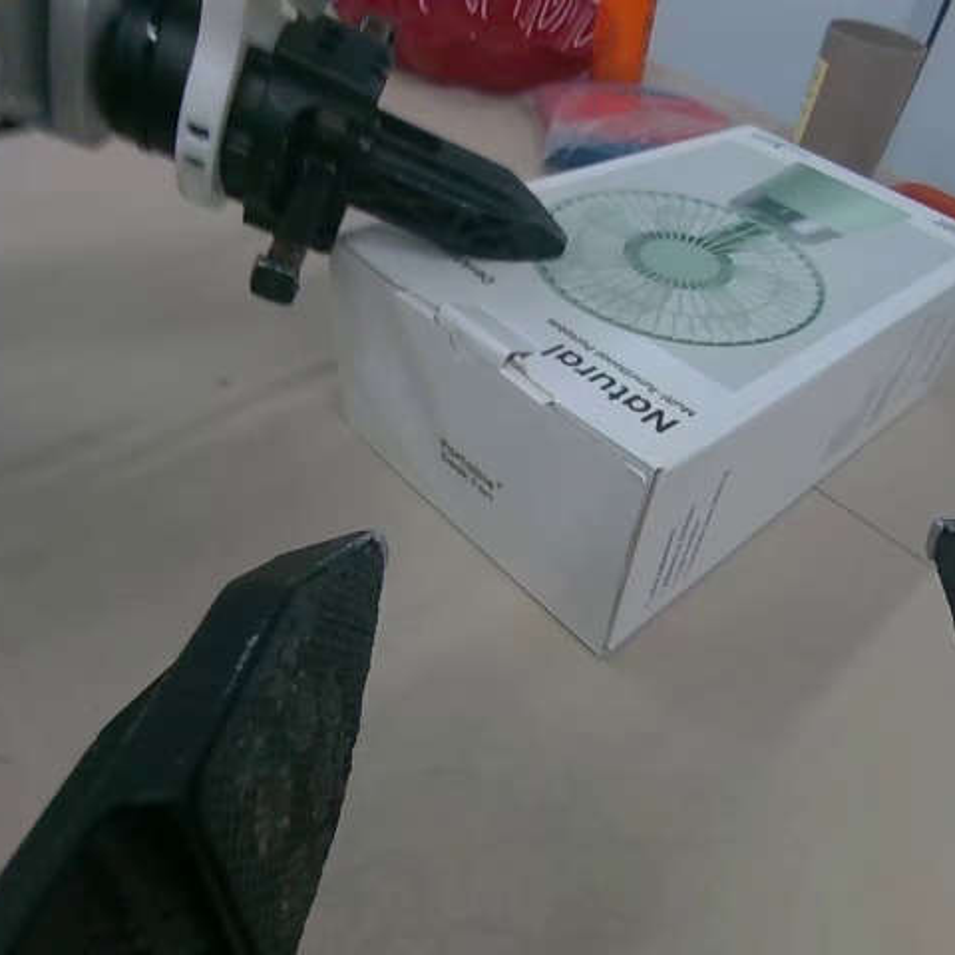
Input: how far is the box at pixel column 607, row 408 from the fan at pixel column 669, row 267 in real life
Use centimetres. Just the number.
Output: 9
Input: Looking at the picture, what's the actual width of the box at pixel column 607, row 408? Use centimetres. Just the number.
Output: 16
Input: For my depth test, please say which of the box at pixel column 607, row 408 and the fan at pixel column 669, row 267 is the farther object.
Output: fan
